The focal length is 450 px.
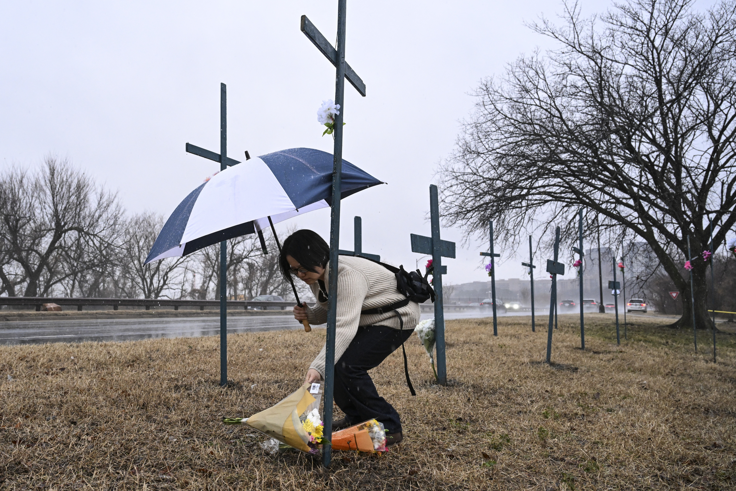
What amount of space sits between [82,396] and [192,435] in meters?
1.29

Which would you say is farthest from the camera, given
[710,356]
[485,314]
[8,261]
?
[485,314]

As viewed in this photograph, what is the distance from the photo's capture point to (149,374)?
484 centimetres

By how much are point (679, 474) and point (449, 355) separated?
4318 mm

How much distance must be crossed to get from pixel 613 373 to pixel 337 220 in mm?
5581

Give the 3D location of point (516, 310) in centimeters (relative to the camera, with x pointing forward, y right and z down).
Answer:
(4903, 1597, 701)

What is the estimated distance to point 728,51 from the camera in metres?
12.4

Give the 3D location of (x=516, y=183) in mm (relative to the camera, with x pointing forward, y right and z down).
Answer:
(12797, 4177, -1755)

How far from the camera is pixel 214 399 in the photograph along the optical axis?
13.1 feet

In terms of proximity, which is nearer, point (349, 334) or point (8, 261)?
point (349, 334)

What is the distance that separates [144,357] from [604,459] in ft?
17.1

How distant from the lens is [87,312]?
17703 millimetres

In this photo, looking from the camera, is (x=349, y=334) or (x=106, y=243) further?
(x=106, y=243)

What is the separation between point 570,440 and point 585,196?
40.4 feet

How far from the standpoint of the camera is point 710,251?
9805mm

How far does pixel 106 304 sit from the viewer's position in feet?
64.8

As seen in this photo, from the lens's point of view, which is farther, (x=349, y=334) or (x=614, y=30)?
(x=614, y=30)

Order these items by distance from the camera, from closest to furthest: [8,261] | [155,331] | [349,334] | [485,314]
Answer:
[349,334] → [155,331] → [8,261] → [485,314]

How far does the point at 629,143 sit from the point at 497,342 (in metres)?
7.88

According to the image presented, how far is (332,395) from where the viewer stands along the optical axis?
2.53 meters

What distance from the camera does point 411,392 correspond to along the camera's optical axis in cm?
325

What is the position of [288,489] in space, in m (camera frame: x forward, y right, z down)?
(2.35, -0.41, 1.26)

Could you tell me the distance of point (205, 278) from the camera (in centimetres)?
3656
